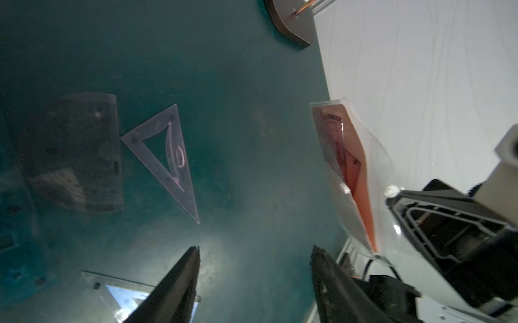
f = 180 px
Query: Tell me whether the protractor at (78, 151) is left or right of the end effector.
Result: Left.
Query: How far is the protractor at (78, 151) beyond where the jaws currently end, along the gripper axis?
Result: Roughly 6.7 cm.
